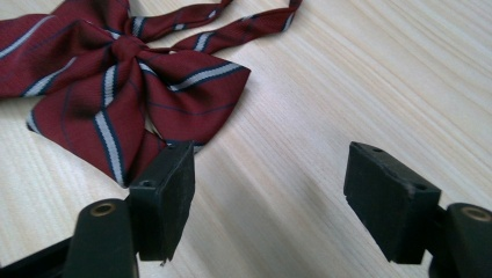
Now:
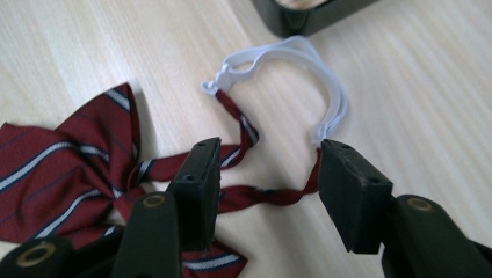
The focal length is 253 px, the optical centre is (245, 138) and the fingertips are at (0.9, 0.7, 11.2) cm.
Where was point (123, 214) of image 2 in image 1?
[122, 56]
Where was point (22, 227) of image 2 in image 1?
[20, 80]
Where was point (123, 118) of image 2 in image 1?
out of view
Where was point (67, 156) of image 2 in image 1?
[65, 15]
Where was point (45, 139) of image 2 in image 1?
[42, 14]
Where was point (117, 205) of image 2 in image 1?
[116, 47]
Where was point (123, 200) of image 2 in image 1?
[123, 41]
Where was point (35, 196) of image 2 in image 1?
[35, 49]
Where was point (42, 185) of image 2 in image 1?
[42, 40]
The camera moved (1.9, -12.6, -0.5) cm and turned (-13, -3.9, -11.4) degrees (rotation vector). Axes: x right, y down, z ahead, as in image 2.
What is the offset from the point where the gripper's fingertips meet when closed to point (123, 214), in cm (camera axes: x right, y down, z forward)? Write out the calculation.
Match in image 1: (122, 56)
Lens distortion: small
With the camera's turn undone = (122, 56) rotated by (13, 3.9, 11.4) degrees = (156, -34)
Shift in y = -34 - 214 = -248 px
Pixels from centre = -34 - 138 = -172 px
Depth = (focal length * move down - pixels from centre * move ahead) / shift = (253 * (-12.6) - (-172) * (-0.5)) / (-248) = (-3187.8 - 86) / (-248) = -3273.8 / (-248) = 13.2 cm
Right of the camera = (x - centre x) * depth / focal length = (123 - 245) * 13.2 / 253 = -6.4 cm
Down from the camera = (y - centre y) * depth / focal length = (214 - 138) * 13.2 / 253 = 4.0 cm
Offset = (right, down, depth) - fingertips = (-6.4, 4.0, 13.2) - (0.9, 0.7, 11.2) = (-7.3, 3.3, 2.0) cm
If I closed now, would that point be between the fingertips? no
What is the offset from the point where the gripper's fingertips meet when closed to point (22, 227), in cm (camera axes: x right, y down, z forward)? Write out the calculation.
Match in image 1: (20, 80)
Lens distortion: small
With the camera's turn undone = (20, 80) rotated by (13, 3.9, 11.4) degrees = (51, -25)
Shift in y = -25 - 227 = -252 px
Pixels from centre = -25 - 138 = -163 px
Depth = (focal length * move down - pixels from centre * move ahead) / shift = (253 * (-12.6) - (-163) * (-0.5)) / (-252) = (-3187.8 - 81.5) / (-252) = -3269.3 / (-252) = 13.0 cm
Right of the camera = (x - centre x) * depth / focal length = (22 - 245) * 13.0 / 253 = -11.5 cm
Down from the camera = (y - centre y) * depth / focal length = (227 - 138) * 13.0 / 253 = 4.6 cm
Offset = (right, down, depth) - fingertips = (-11.5, 4.6, 13.0) - (0.9, 0.7, 11.2) = (-12.4, 3.9, 1.8) cm
If I closed now, would that point be between the fingertips? no
